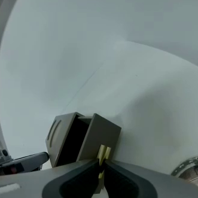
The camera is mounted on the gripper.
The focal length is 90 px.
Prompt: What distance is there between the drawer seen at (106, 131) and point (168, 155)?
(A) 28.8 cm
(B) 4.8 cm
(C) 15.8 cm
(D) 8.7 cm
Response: (D) 8.7 cm

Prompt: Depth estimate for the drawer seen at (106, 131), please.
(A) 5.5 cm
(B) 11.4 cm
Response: (B) 11.4 cm

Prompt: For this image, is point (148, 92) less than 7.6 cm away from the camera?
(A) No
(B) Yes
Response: (A) No

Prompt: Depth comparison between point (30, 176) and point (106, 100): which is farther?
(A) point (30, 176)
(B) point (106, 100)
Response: (B) point (106, 100)

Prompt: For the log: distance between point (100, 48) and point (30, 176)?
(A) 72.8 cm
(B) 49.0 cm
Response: (B) 49.0 cm

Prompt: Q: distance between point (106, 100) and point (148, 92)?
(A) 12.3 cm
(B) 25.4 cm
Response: (A) 12.3 cm

